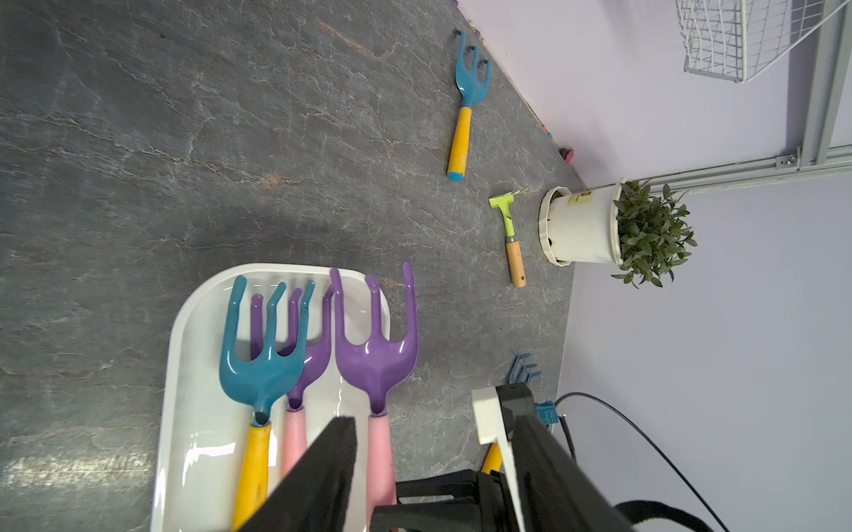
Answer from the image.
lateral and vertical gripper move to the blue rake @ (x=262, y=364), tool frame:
14 cm to the left, 10 cm down
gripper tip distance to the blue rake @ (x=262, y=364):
22 cm
